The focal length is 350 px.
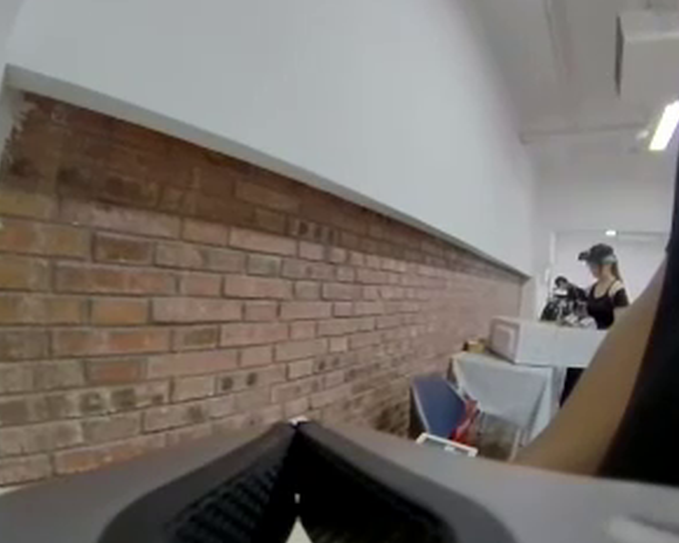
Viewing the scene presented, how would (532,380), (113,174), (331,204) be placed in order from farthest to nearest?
(532,380), (331,204), (113,174)

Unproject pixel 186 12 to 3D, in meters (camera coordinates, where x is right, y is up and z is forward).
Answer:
(-0.244, 0.437, 0.471)

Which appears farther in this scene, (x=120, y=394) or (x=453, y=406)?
(x=453, y=406)

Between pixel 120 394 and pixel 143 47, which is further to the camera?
pixel 120 394

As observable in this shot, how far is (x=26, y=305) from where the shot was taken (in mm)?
437

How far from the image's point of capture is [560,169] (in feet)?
14.118

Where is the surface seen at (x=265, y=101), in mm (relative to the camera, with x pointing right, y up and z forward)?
(-138, 335, 639)

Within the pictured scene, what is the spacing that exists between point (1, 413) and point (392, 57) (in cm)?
136.4

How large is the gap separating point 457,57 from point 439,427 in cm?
177.0

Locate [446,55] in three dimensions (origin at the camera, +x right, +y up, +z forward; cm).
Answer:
(52.6, 100.8, 150.0)

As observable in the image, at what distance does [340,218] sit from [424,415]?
80.7 cm

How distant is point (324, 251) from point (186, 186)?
0.492m

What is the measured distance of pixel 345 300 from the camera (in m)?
1.176

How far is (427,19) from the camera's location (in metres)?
1.317

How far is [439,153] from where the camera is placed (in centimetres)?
142.2

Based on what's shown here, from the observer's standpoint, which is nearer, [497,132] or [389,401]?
[389,401]

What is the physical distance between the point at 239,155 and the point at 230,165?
3.80 inches

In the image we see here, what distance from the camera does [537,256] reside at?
178.77 inches

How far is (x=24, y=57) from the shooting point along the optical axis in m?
0.293

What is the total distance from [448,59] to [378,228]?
3.135 ft

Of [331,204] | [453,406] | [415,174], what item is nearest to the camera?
[331,204]

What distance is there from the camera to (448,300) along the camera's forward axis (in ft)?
6.764

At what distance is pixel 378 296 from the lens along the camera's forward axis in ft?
4.458
